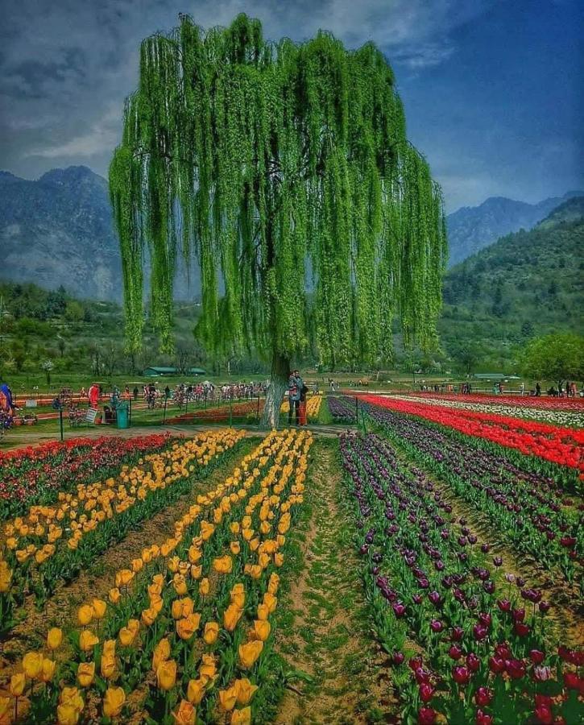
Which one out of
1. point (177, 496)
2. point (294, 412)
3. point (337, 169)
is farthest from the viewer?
point (294, 412)

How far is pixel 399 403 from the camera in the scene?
24.5 metres

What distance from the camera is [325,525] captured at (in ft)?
23.4

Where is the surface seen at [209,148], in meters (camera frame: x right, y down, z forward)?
(-1.94, -5.04, 12.12)

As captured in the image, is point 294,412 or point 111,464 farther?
point 294,412

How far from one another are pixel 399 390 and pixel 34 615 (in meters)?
56.7

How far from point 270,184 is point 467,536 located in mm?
10306

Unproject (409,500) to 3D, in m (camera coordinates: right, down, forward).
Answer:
(1.57, 1.85, 6.88)

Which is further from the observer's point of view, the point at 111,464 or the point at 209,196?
the point at 209,196

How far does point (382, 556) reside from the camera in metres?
5.09

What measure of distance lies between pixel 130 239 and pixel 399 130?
764 cm

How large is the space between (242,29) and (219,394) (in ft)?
86.0

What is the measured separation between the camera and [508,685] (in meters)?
2.92

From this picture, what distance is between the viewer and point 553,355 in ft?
216

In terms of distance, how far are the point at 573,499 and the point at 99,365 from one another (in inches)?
2971

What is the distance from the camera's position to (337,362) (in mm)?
12641

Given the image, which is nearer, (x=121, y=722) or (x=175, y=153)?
(x=121, y=722)

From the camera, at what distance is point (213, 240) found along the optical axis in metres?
12.5

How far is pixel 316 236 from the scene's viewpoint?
1232 cm

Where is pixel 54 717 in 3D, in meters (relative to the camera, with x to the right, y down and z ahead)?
(-1.20, 1.79, 2.60)

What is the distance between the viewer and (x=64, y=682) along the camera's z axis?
121 inches

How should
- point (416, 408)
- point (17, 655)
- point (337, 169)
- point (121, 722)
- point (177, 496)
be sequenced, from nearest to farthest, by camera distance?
1. point (121, 722)
2. point (17, 655)
3. point (177, 496)
4. point (337, 169)
5. point (416, 408)

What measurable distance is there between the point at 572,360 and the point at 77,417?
206ft
